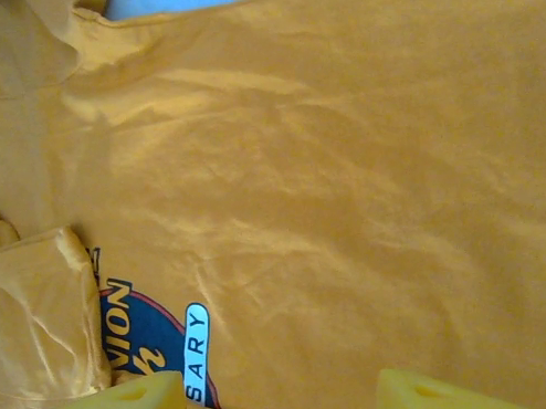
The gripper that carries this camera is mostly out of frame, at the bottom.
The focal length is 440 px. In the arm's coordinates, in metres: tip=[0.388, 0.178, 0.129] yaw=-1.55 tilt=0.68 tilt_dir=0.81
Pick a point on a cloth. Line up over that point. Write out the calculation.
Cloth: pixel (333, 180)
Where the gripper would land: (406, 307)
Offset right in the picture ≈ -0.034 m
Offset up in the picture ≈ 0.058 m
Picture right, in the arm's axes = (cos(yaw), sin(yaw)) = (cos(-1.55), sin(-1.55)) = (0.021, -1.000)
Picture up, in the arm's axes = (-sin(yaw), cos(yaw)) = (1.000, 0.021)
Move = offset right × picture right + offset up × picture up = -0.034 × (0.021, -1.000) + 0.058 × (1.000, 0.021) = (0.057, 0.035) m
New position = tip + move = (0.388, 0.178) + (0.057, 0.035) = (0.445, 0.213) m
Length of the move = √(0.057² + 0.035²) = 0.067 m
Lined up to begin with (within 0.02 m)? 0.067 ≥ 0.02, so no
